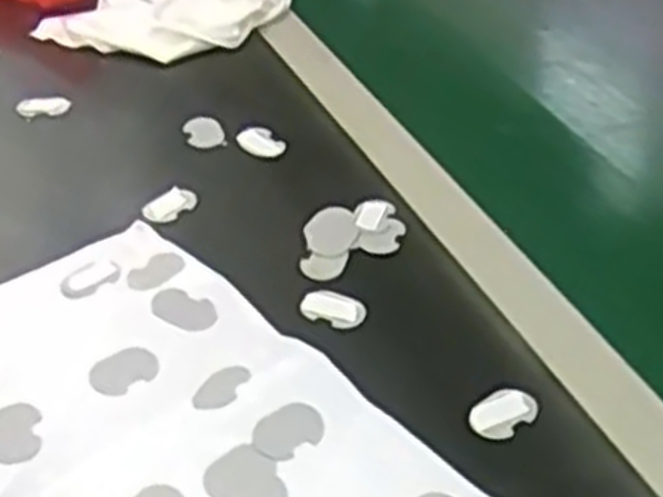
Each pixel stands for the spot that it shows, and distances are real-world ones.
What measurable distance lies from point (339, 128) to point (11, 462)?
27.9 centimetres

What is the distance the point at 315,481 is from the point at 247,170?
22.6 cm

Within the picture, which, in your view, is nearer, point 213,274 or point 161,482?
point 161,482

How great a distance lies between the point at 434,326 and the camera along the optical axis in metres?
0.475

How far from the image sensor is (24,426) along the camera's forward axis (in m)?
0.420

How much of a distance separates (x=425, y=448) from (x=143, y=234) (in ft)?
0.614

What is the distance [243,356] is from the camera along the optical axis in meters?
0.454

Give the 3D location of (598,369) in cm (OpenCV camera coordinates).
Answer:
(11.2, 5.1, 44.9)

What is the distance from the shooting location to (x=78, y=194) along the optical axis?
0.577 metres

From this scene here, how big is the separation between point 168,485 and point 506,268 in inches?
7.64

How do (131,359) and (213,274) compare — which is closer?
(131,359)

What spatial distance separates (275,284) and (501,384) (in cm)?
11.8

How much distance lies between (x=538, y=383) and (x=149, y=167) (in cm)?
25.7

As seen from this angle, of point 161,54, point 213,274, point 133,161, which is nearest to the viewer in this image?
point 213,274

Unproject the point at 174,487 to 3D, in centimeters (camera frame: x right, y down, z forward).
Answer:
(-5.8, 8.8, 39.8)

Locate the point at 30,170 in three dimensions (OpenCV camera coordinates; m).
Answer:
(-0.167, -0.043, 0.599)

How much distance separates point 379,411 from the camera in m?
0.432

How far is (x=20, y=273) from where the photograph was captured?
509 mm

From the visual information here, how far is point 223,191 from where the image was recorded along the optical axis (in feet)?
1.841

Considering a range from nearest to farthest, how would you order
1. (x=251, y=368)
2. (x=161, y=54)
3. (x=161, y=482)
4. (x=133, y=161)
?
1. (x=161, y=482)
2. (x=251, y=368)
3. (x=133, y=161)
4. (x=161, y=54)

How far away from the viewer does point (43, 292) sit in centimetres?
49.4

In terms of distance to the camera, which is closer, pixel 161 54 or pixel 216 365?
pixel 216 365

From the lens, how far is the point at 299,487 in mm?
402
